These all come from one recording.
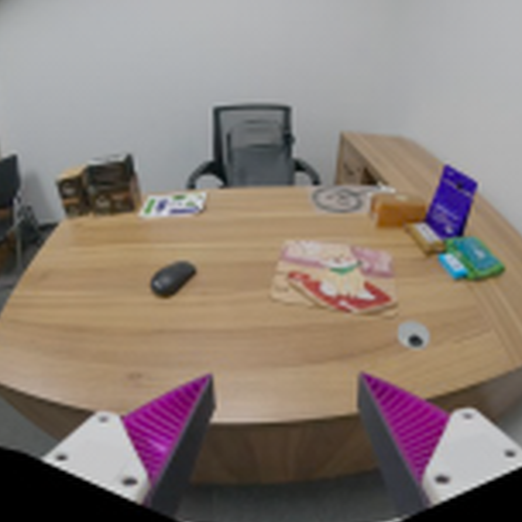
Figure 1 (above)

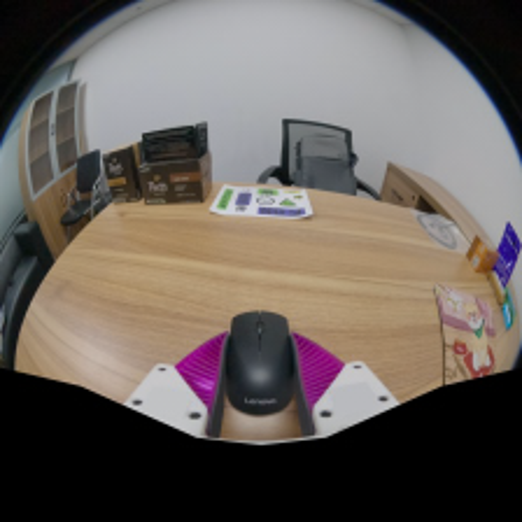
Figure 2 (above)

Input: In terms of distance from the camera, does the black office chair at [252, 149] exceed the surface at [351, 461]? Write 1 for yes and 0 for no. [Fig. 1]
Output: 1
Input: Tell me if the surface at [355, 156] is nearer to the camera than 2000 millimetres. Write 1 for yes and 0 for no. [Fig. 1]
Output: 1
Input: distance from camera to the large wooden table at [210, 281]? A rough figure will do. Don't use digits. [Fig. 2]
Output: Two hundred fifty-six millimetres
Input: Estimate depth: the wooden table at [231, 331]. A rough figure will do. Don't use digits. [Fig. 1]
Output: Five hundred twenty millimetres
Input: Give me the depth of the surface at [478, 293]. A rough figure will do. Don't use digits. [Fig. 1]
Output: Five hundred seventy-six millimetres
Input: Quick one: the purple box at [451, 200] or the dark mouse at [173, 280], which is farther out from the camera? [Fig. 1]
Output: The purple box
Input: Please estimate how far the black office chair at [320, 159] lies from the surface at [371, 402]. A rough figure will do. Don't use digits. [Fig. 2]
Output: One thousand sixty-five millimetres
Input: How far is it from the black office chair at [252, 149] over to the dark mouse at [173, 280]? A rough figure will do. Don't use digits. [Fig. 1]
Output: One thousand thirty-five millimetres
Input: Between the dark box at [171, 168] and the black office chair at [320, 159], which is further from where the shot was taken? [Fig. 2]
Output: The black office chair
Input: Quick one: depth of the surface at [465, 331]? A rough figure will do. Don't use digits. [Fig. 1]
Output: Four hundred ninety-seven millimetres
